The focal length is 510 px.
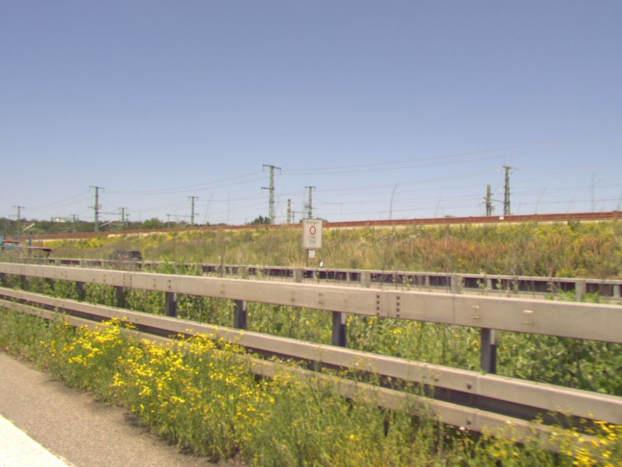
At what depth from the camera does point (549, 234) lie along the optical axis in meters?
30.1

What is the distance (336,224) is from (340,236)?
3514 mm

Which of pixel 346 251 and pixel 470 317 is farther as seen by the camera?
pixel 346 251

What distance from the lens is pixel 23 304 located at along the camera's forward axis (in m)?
8.06

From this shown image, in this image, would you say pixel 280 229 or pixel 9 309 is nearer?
pixel 9 309

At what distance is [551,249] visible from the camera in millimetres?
25422

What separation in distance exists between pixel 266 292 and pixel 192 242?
51317 millimetres

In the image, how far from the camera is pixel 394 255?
107 ft

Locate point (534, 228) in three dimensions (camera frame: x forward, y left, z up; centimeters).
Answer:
(3202, -1460, 32)

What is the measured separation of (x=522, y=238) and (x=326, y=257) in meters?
13.9

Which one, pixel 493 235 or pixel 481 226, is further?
pixel 481 226

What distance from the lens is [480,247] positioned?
2888cm

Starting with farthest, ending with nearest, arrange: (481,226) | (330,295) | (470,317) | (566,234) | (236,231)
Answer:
(236,231) → (481,226) → (566,234) → (470,317) → (330,295)

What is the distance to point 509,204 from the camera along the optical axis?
77.2 metres

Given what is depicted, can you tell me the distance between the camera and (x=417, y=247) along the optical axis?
105ft

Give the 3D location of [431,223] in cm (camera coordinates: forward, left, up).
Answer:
(3899, -948, 76)

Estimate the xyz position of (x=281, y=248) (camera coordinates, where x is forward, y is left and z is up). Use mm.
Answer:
(42248, 2318, -1212)

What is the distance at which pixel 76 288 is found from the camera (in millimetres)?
7920

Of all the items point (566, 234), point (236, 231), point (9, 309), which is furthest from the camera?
point (236, 231)

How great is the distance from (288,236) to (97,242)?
44.3m

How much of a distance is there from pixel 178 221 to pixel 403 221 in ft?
120

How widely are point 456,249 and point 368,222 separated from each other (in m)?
15.0

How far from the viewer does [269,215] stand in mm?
73146
